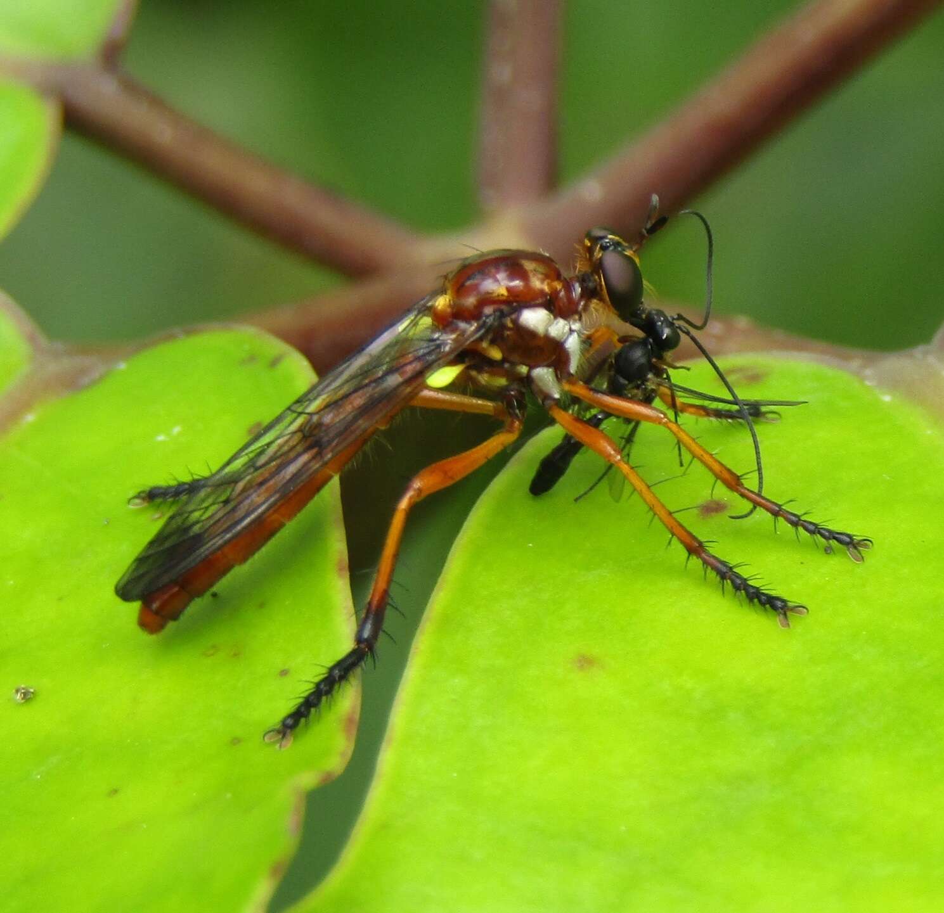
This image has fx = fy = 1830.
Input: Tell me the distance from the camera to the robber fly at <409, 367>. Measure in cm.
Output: 4.0
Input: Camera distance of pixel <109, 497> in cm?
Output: 3.7
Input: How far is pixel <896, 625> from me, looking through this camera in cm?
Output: 3.1
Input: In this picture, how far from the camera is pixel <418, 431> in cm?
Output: 4.4
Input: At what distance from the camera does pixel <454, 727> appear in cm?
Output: 3.0
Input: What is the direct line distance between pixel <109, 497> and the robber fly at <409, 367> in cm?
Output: 0.7
